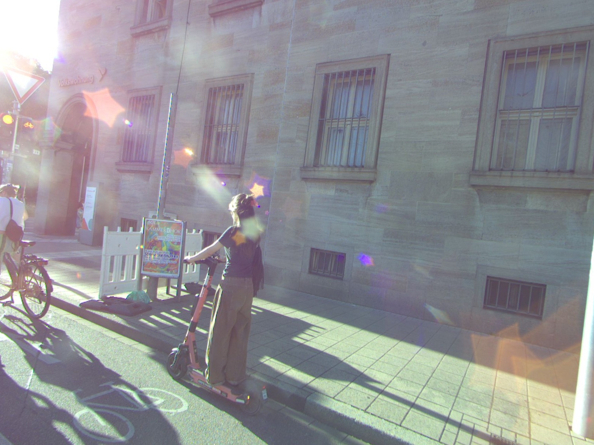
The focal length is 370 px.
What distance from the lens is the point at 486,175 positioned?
6.09m

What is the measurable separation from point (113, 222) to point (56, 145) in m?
4.68

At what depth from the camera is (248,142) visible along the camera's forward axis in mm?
8863

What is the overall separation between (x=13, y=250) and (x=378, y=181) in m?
5.87

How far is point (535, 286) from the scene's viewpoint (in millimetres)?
5795

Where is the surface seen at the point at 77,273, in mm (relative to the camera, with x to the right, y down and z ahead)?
(-4602, 1022, 7602)

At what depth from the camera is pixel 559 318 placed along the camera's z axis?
552 centimetres

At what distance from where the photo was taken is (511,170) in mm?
6075

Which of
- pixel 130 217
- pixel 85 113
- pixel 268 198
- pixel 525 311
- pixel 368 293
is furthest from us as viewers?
pixel 85 113

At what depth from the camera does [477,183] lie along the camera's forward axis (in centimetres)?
615

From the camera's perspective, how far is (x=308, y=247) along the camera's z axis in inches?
307

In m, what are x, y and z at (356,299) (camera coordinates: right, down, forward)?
(1.15, 1.46, 7.14)

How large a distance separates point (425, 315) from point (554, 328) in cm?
187

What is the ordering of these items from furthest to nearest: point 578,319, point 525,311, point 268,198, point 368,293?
point 268,198 > point 368,293 > point 525,311 > point 578,319

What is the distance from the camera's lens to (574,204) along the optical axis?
5540 mm

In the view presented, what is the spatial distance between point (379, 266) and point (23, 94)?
8697mm

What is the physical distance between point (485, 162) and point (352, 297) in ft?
10.9

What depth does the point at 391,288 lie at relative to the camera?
22.4 feet

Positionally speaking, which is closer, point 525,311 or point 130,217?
point 525,311

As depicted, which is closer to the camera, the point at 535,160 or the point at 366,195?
the point at 535,160

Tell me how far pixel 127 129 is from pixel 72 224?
566 cm

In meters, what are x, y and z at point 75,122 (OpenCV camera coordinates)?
(-8.37, -3.65, 13.89)

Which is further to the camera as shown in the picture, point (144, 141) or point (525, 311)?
point (144, 141)
